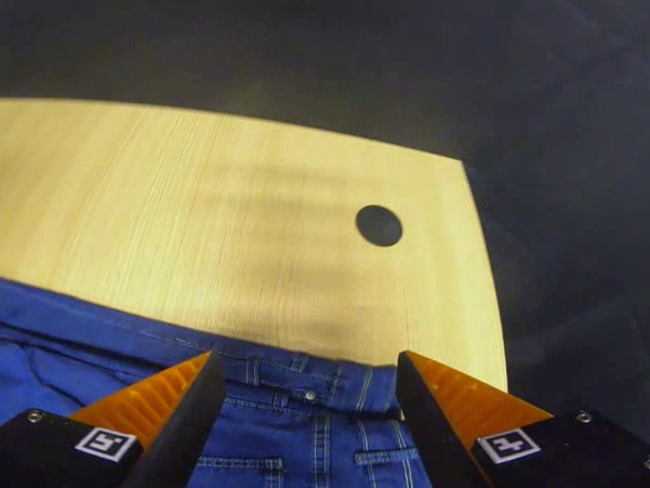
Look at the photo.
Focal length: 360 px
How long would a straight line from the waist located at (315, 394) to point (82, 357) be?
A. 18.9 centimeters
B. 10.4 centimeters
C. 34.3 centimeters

A.

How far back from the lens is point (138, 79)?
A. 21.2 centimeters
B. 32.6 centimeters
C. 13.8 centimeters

B.

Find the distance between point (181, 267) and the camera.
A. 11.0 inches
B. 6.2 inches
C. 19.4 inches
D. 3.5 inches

A.

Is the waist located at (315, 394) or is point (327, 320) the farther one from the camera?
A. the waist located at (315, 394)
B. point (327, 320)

B.

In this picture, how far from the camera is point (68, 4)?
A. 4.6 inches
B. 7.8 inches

B.

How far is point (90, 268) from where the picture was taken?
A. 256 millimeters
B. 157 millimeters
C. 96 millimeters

A.

